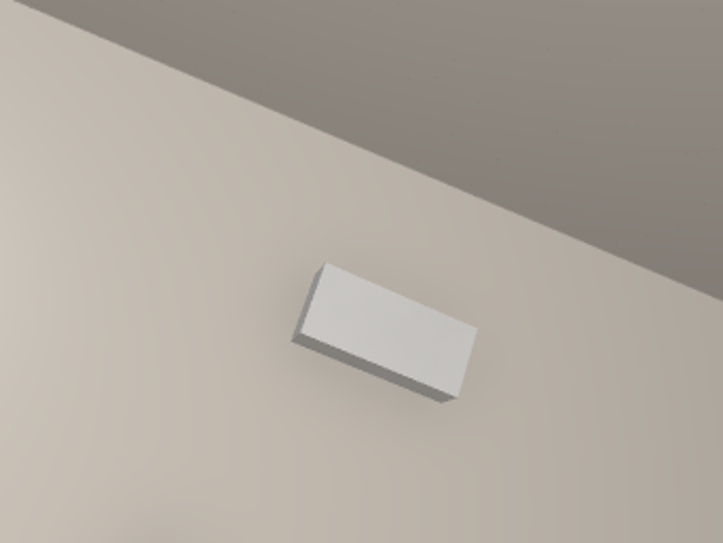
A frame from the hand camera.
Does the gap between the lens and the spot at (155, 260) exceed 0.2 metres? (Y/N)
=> Y
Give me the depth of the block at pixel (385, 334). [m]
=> It's about 0.384 metres away.
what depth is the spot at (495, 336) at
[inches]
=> Depth: 16.8 inches.
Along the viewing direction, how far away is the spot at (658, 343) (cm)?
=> 45.8 centimetres from the camera.
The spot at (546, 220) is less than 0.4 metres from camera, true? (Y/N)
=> N
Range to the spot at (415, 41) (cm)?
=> 76.4 centimetres from the camera.
